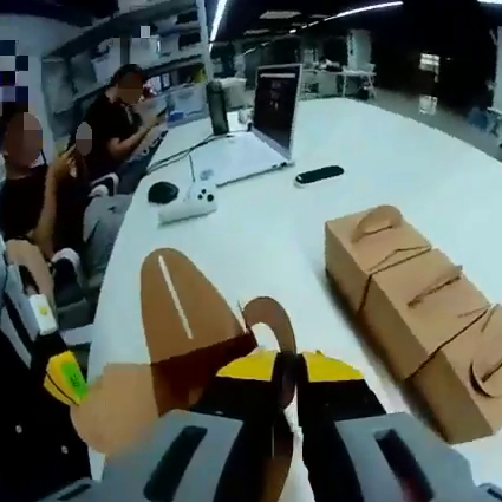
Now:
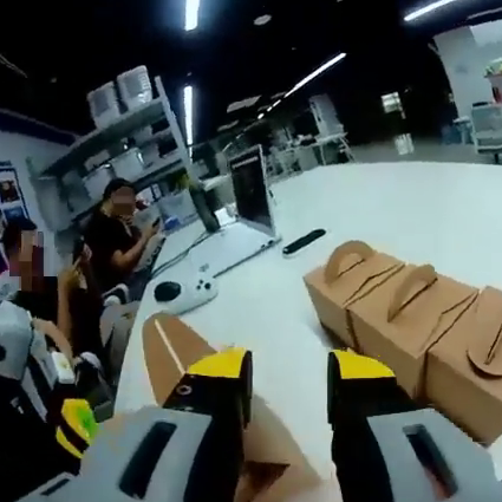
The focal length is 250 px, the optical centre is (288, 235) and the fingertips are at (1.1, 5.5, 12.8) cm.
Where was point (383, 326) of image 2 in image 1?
[402, 308]
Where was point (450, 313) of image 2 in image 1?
[463, 319]
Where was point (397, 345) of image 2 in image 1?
[412, 332]
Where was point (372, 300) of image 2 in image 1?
[397, 277]
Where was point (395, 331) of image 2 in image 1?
[412, 317]
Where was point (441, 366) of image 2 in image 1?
[444, 366]
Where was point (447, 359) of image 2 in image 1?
[453, 363]
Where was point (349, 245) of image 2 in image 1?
[384, 208]
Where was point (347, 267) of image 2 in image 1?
[375, 229]
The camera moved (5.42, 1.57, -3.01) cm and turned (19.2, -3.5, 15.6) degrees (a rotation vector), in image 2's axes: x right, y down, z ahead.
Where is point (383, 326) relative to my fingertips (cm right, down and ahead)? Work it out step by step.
Same point in image 1: (402, 308)
Lens distortion: too large to triangulate
Depth ≈ 19.3 cm
Right of the camera ≈ 8.1 cm
Down from the camera ≈ 7.8 cm
Offset = (right, down, depth) - fingertips = (8.1, 7.8, 19.3) - (1.1, 5.5, 12.8) = (7.0, 2.3, 6.5) cm
Would closing now pinch that exact spot? no
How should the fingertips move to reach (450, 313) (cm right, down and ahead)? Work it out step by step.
Same point in image 1: (463, 319)
Lens distortion: too large to triangulate
Depth ≈ 16.9 cm
Right of the camera ≈ 13.5 cm
Down from the camera ≈ 6.5 cm
Offset = (right, down, depth) - fingertips = (13.5, 6.5, 16.9) - (1.1, 5.5, 12.8) = (12.4, 1.0, 4.1) cm
Would closing now pinch that exact spot? no
